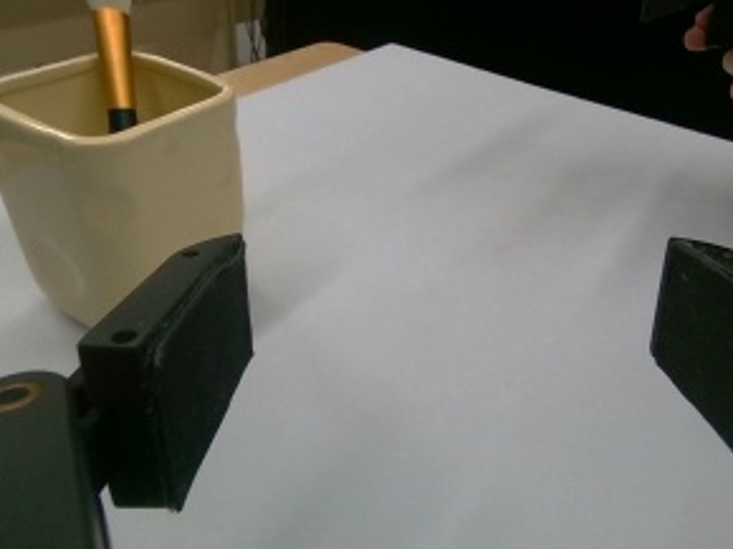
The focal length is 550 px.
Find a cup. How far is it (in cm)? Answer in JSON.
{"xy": [115, 198], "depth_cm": 20.9}
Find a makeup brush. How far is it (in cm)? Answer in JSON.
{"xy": [112, 29], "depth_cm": 25.2}
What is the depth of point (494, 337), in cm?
29.7
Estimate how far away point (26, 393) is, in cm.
6.6
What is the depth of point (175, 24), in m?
1.746
